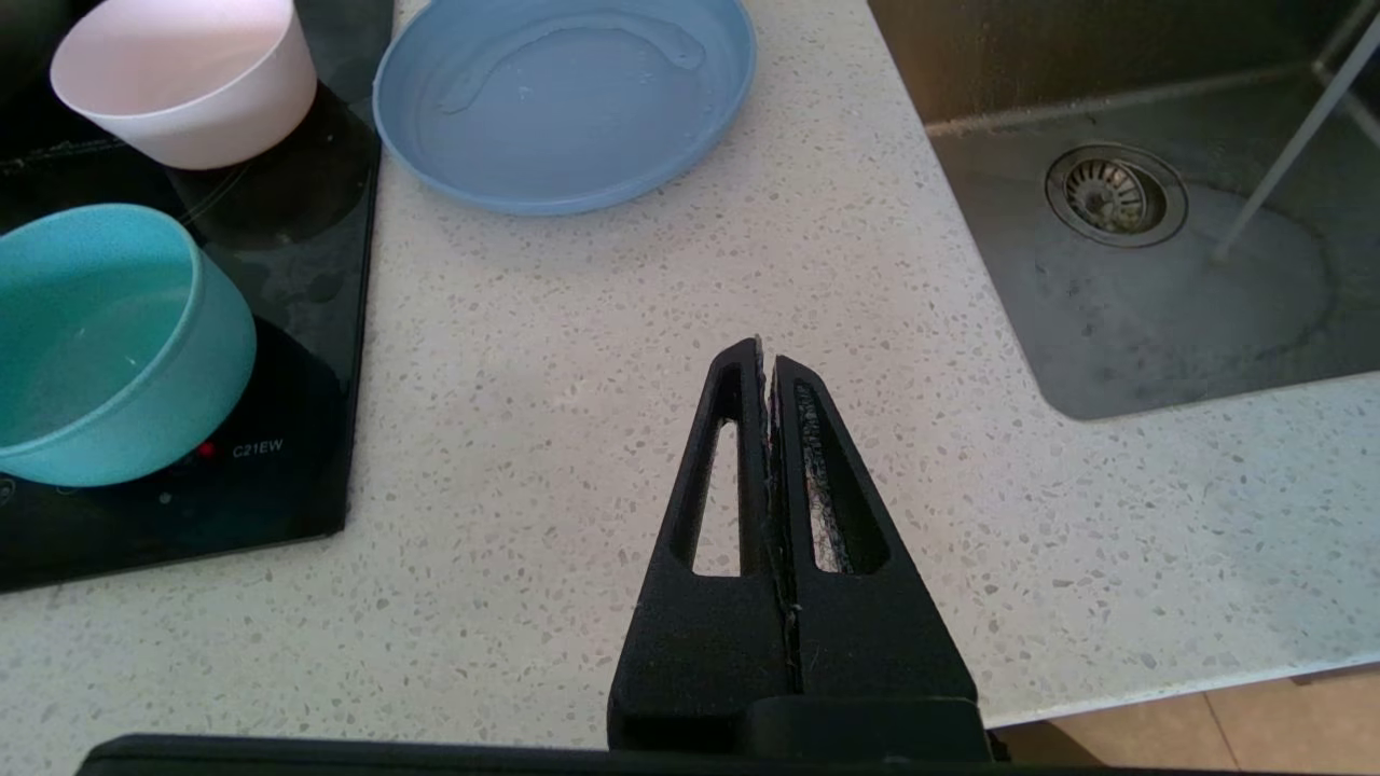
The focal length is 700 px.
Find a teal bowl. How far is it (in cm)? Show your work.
Position in the image: (126, 321)
Endpoints: (128, 205), (128, 480)
Size in pixels = 480 - 205 = 275 px
Physical size: about 11.7 cm
Depth = focal length * physical size / size in pixels = 700 * 11.7 / 275 = 29.8 cm
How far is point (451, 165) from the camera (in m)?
0.368
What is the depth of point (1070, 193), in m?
0.610
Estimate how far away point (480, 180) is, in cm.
36.3
